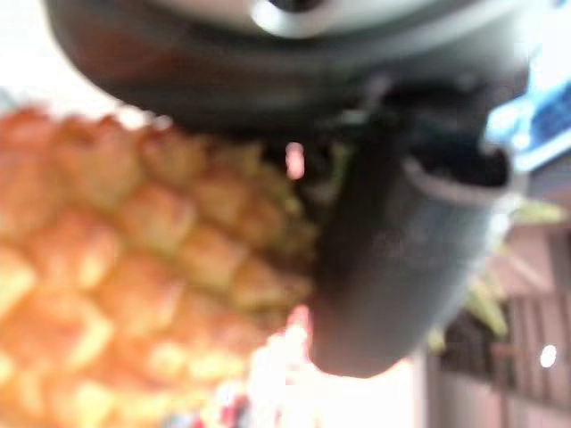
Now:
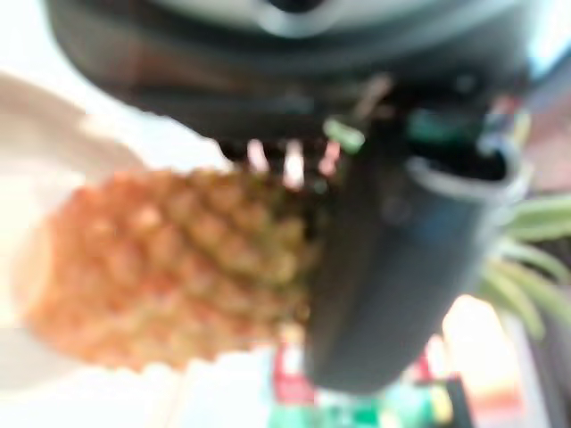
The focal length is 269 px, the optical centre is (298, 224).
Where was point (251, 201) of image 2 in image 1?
moved
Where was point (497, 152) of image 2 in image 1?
on the gripper
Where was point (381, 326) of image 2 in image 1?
on the gripper
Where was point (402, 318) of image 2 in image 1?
on the gripper
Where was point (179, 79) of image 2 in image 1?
on the gripper
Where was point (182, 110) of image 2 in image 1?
on the gripper
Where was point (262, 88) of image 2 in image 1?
on the gripper
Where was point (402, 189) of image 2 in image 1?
on the gripper
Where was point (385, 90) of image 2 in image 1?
on the gripper
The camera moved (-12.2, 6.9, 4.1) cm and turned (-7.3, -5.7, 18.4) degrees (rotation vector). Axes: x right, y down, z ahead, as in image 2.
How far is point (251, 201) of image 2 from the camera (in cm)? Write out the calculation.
Match in image 1: it moved, so can't triangulate
Estimated depth ≈ 9.1 cm
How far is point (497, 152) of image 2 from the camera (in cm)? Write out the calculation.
Match in image 1: it moves with the camera, so can't triangulate
Estimated depth ≈ 5.9 cm
